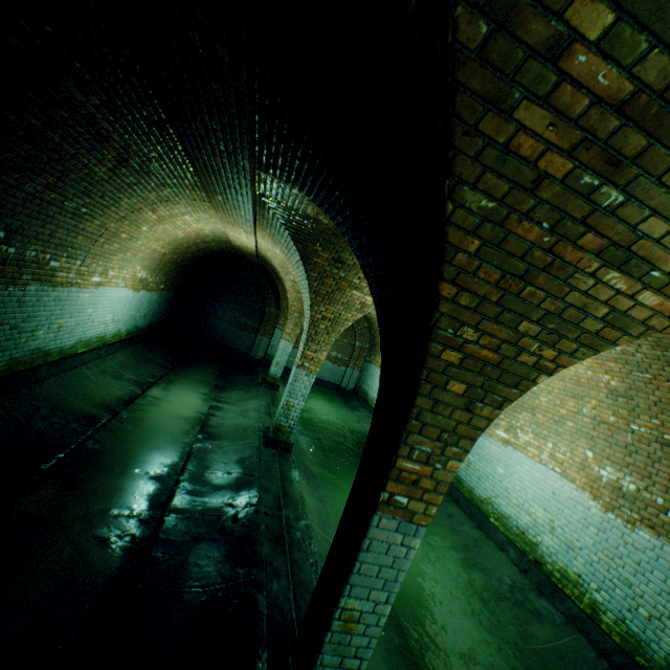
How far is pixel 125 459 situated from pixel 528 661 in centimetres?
675

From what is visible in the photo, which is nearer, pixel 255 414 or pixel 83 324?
pixel 83 324

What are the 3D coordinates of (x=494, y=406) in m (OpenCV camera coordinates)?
(1.12, 0.50, 2.36)

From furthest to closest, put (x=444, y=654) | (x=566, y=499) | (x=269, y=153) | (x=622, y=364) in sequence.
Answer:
(x=566, y=499), (x=622, y=364), (x=444, y=654), (x=269, y=153)

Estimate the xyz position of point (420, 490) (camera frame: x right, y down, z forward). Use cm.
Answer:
(62, 112, 242)

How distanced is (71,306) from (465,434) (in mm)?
7555

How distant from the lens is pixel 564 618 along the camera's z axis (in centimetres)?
525

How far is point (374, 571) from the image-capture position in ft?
8.02

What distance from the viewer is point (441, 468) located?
243 centimetres

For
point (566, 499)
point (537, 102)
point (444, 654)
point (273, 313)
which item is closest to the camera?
point (537, 102)

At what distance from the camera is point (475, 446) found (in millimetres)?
8477

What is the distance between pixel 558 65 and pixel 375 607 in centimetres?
327

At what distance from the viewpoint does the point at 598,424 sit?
579 cm

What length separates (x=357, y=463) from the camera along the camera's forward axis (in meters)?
9.66

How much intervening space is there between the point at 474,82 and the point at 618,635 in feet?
23.6

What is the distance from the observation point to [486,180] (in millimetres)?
1507

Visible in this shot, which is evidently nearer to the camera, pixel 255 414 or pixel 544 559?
pixel 544 559

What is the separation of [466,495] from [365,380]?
889cm

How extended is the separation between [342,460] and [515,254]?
28.5 feet

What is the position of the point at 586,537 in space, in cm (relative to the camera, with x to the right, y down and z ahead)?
(416, 335, 554)

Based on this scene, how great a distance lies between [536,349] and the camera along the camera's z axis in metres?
2.15

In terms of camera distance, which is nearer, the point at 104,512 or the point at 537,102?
the point at 537,102

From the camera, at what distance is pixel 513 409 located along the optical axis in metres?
7.69
